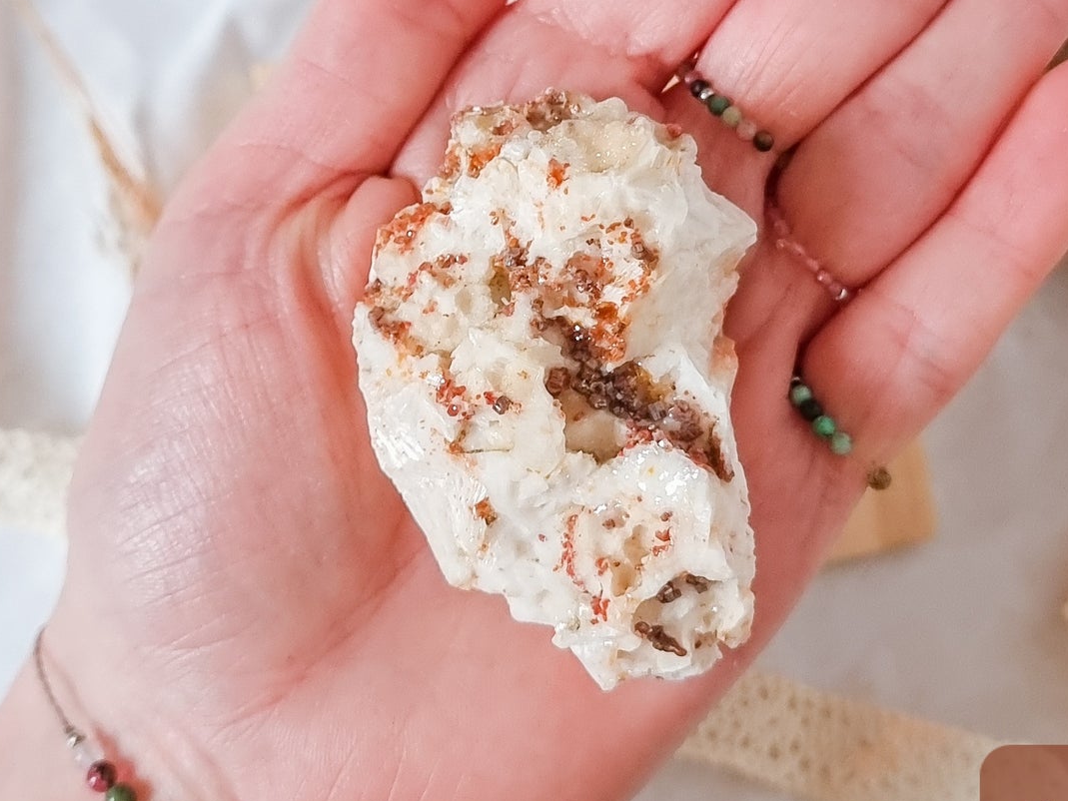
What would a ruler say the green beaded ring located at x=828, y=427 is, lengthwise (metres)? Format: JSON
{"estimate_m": 0.02}
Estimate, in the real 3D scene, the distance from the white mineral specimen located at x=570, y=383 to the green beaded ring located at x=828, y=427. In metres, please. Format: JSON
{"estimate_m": 0.04}
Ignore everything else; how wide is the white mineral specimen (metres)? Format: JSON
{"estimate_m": 0.04}
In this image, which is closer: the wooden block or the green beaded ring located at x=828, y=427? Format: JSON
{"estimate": "green beaded ring"}
